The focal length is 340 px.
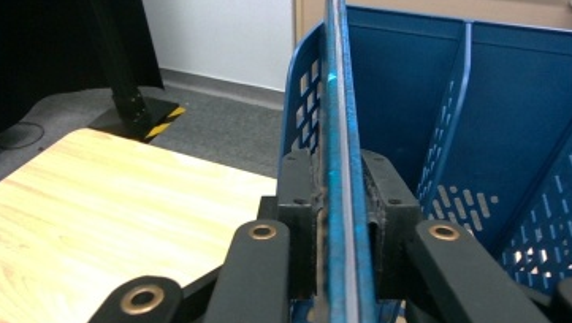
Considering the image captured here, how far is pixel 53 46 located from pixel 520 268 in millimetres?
1739

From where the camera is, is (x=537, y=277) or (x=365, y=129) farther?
(x=365, y=129)

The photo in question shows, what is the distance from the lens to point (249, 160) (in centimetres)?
139.6

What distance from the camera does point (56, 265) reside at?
401 mm

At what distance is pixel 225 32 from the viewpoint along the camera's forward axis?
61.59 inches

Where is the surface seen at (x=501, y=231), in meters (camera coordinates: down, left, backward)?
(0.061, -0.186, -0.288)

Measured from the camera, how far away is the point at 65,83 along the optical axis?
61.37 inches

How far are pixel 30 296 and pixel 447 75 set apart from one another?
17.88 inches

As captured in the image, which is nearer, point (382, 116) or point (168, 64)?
point (382, 116)

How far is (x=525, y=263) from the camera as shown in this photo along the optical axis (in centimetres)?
23.6

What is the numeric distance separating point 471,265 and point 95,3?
1.552m

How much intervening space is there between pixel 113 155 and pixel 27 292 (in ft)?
0.720

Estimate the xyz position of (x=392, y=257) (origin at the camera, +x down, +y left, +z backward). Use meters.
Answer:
(0.021, -0.024, -0.076)

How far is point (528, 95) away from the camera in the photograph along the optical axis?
21.3cm

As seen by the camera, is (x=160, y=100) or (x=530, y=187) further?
(x=160, y=100)

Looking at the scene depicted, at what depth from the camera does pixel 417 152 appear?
10.73 inches

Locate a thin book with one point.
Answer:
(336, 124)

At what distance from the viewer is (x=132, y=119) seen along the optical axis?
5.297ft
